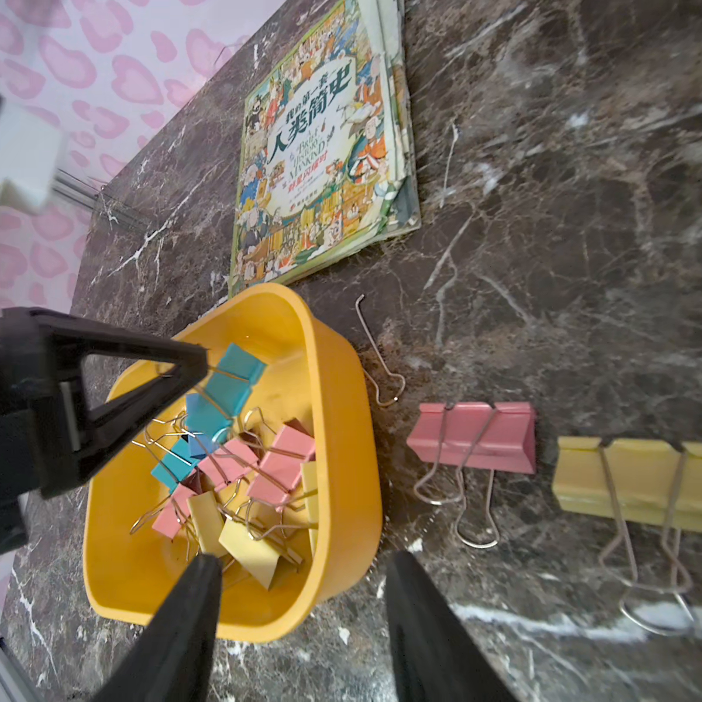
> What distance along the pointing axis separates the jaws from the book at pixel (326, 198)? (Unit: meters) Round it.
About 0.24 m.
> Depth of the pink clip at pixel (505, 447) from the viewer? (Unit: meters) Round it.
About 0.16 m.
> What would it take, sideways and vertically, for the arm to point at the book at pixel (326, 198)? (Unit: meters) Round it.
Right 0.02 m, up 0.05 m.
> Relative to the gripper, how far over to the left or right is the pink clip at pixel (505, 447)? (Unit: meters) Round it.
Right 0.08 m.
